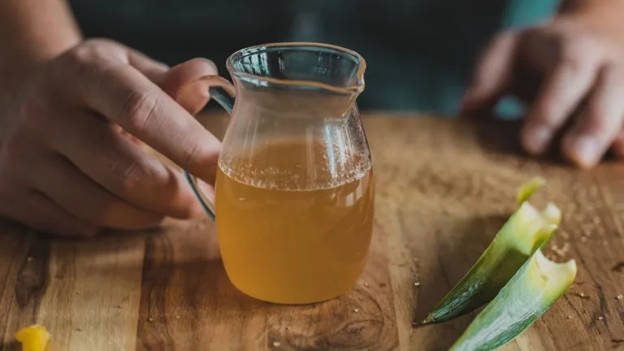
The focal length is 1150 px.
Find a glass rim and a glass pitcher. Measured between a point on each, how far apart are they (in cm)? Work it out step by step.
Glass rim: at (297, 82), depth ≈ 49.6 cm
Glass pitcher: at (292, 172), depth ≈ 51.2 cm
Difference in the image plane ≈ 3.9 cm
Depth difference = 51.2 - 49.6 = 1.6 cm
Straight-line distance = sqrt(difference in the image plane^2 + depth difference^2) = sqrt(3.9^2 + 1.6^2) = 4.2 cm
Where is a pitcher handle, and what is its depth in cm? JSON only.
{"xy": [227, 103], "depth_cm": 54.6}
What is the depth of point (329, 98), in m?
0.505
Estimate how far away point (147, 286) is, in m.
0.552
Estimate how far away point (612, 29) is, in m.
0.762
